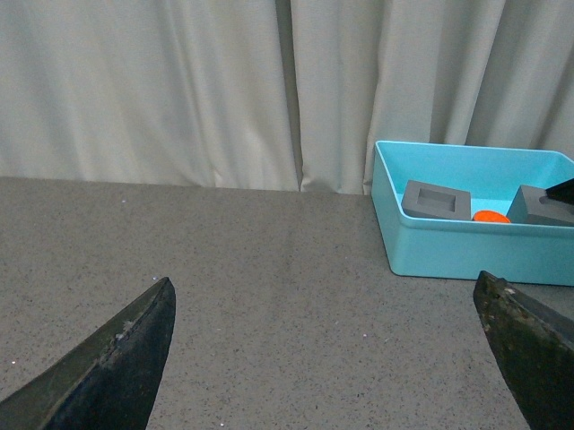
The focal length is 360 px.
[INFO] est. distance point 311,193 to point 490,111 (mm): 339
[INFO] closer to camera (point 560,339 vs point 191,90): point 560,339
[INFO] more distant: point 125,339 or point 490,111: point 490,111
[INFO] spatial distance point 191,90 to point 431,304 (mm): 488
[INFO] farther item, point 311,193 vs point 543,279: point 311,193
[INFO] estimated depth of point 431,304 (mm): 452
